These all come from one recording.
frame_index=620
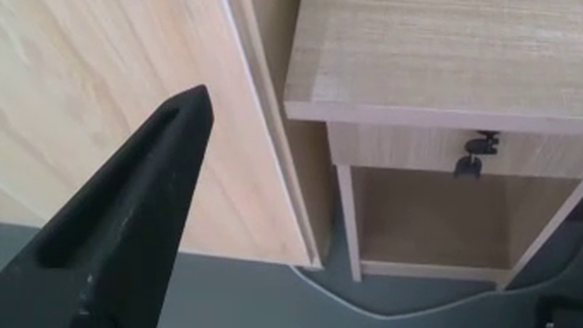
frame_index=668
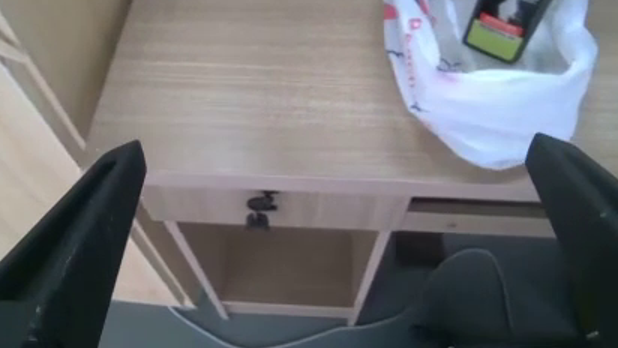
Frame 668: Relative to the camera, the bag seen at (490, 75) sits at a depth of 38.5 cm.
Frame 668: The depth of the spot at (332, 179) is 45.4 cm.
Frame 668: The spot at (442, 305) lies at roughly 111.4 cm from the camera.
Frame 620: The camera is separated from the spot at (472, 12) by 47.8 cm.
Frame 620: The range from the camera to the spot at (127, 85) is 56.0 cm.
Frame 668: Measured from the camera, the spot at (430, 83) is 40.9 cm away.
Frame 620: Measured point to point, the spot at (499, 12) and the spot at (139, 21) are 30.3 cm apart.
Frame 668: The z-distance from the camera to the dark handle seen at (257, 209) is 49.9 cm.
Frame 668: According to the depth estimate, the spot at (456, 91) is 39.7 cm from the camera.
